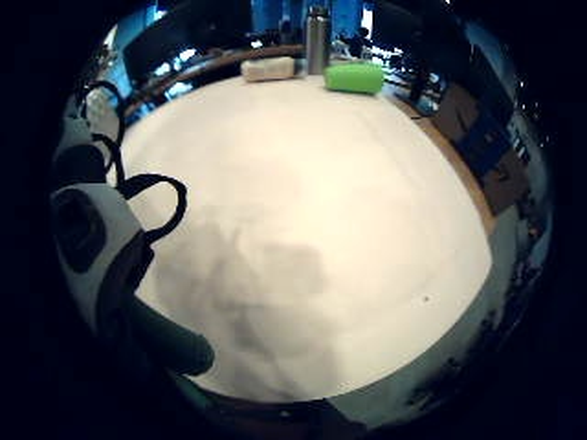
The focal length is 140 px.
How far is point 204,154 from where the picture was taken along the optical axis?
6.44 inches

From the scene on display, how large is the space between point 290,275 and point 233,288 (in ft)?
0.159

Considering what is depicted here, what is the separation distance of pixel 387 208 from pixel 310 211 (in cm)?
7.7

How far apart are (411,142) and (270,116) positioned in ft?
0.733

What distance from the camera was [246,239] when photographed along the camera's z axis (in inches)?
4.57

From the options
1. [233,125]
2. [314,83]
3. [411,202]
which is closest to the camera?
[411,202]

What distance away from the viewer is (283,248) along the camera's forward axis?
112 millimetres

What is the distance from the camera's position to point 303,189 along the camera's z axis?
136 millimetres

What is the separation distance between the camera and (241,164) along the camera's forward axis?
154 millimetres

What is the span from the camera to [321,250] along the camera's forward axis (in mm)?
110

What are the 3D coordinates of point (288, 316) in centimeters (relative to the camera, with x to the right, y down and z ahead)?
(-0.6, 8.8, 8.8)

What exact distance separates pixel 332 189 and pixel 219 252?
120mm

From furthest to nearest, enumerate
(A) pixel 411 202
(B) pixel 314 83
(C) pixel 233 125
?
(B) pixel 314 83, (C) pixel 233 125, (A) pixel 411 202

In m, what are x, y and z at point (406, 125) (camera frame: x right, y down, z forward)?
(0.195, -0.134, 0.191)

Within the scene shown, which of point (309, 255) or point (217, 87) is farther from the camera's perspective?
point (217, 87)

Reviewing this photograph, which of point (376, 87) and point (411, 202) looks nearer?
point (411, 202)

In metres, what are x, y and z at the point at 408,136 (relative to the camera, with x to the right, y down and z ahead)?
(0.179, -0.103, 0.175)

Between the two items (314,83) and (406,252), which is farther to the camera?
(314,83)

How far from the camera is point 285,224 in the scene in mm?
121

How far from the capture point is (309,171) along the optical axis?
0.478 ft

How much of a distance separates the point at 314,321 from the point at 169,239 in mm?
161

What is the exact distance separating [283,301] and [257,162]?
5.49 inches

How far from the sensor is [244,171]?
149 mm
